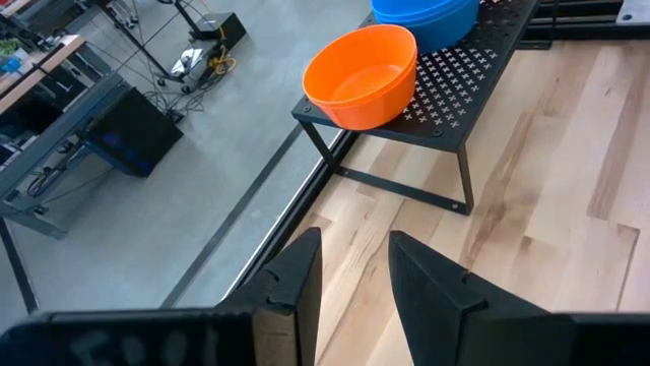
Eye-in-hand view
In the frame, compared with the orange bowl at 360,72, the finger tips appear lower.
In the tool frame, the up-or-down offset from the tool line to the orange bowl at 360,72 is 4.9 centimetres up.
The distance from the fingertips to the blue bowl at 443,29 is 31.3 centimetres.
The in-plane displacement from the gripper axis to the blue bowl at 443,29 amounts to 10.9 centimetres right and 9.2 centimetres up.
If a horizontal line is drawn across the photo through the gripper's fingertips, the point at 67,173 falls above it.
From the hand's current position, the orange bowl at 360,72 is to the right.
